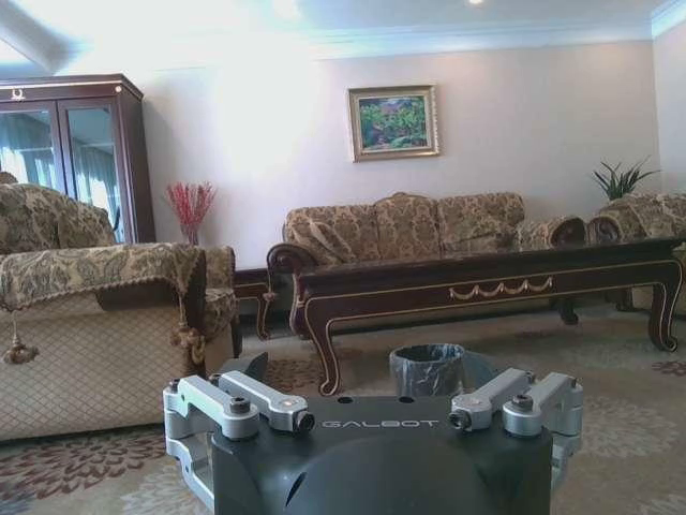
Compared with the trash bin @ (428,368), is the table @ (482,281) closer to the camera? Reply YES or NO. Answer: NO
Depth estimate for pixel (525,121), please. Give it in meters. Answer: Depth: 3.882 m.
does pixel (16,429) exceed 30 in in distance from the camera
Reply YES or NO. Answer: YES
